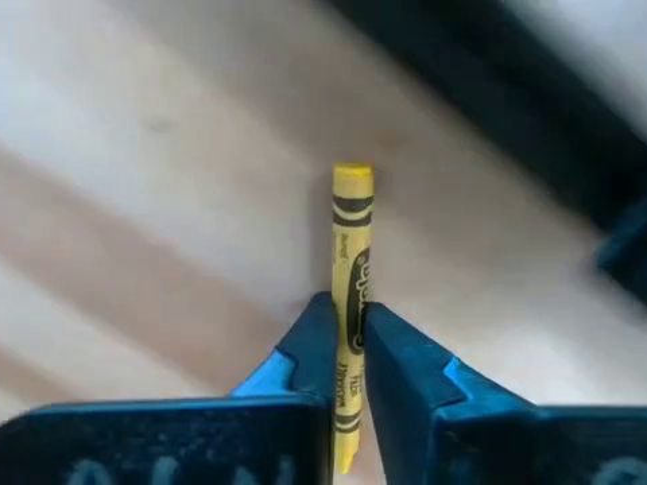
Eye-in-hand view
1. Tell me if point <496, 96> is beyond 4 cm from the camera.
Yep
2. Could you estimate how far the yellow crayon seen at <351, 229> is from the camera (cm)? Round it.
9 cm
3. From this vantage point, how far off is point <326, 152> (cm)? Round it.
9 cm
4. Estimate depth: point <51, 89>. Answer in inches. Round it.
4 in
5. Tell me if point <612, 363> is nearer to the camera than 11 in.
Yep
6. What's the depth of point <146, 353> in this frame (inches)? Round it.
5 in
